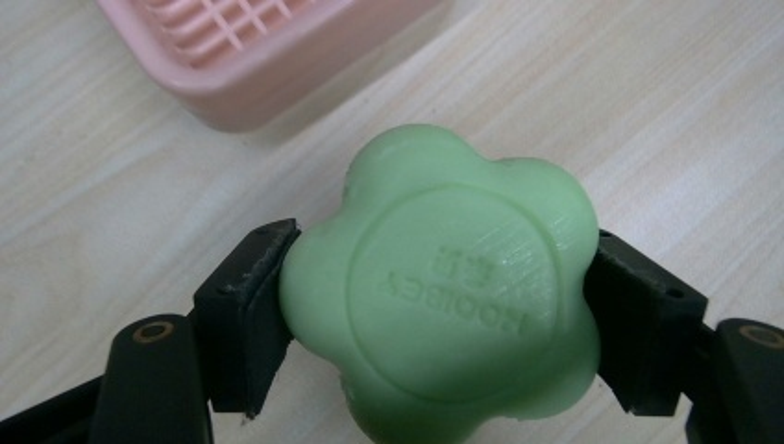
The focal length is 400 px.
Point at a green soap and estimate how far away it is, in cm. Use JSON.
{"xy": [431, 282], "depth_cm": 7.1}
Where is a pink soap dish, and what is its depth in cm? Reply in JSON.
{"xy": [237, 54], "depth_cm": 11.7}
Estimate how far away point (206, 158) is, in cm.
14.7
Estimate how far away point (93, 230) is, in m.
0.144
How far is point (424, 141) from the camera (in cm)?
7.5
